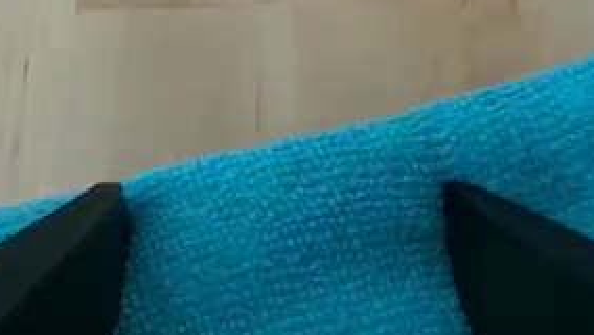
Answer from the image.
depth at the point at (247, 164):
10.5cm.
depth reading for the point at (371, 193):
10.6cm.
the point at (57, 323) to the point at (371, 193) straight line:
5.0cm.
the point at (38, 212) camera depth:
9.9cm.
